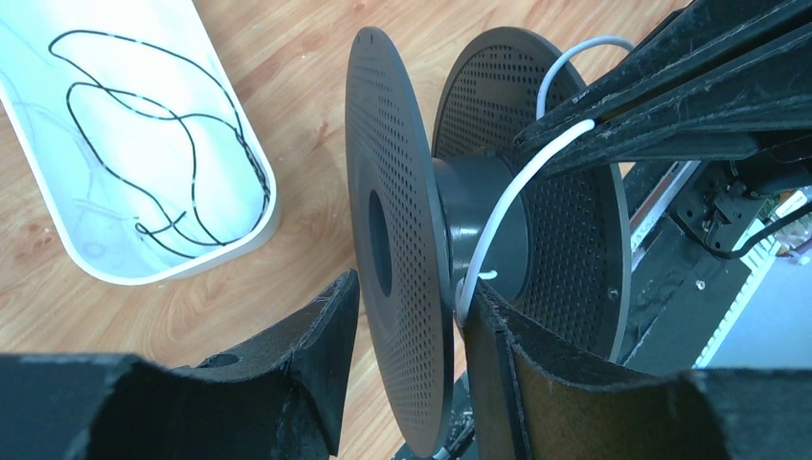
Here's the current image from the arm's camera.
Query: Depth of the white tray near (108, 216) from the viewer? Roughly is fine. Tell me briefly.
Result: Roughly 0.25 metres.
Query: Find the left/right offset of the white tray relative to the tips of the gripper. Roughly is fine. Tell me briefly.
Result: Estimate: 0.18 metres left.
